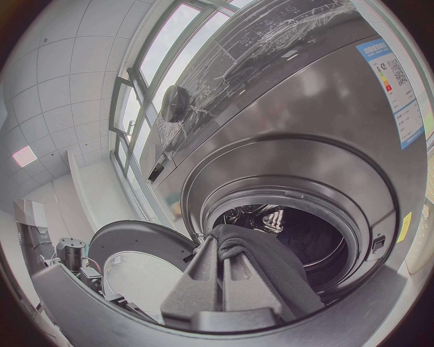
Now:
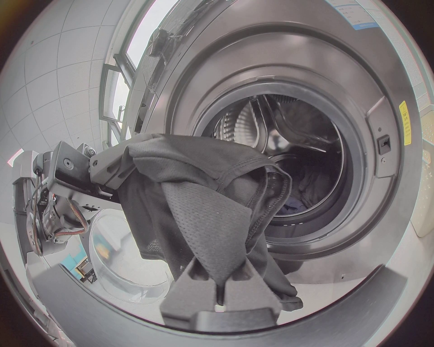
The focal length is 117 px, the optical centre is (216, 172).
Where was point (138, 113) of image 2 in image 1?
[153, 168]
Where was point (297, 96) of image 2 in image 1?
[317, 215]
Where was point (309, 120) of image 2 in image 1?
hidden
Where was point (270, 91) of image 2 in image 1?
[295, 207]
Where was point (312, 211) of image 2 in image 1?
[311, 267]
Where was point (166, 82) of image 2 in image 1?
[187, 157]
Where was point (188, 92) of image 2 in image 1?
[211, 175]
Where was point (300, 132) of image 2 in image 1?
hidden
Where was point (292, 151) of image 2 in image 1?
hidden
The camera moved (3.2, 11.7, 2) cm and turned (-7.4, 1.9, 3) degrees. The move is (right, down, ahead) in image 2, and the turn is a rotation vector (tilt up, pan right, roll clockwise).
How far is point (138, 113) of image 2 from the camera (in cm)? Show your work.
In image 1: (153, 168)
Lens distortion: too large to triangulate
Depth ≈ 24.6 cm
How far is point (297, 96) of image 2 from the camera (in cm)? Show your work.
In image 1: (317, 215)
Lens distortion: too large to triangulate
Depth ≈ 10.2 cm
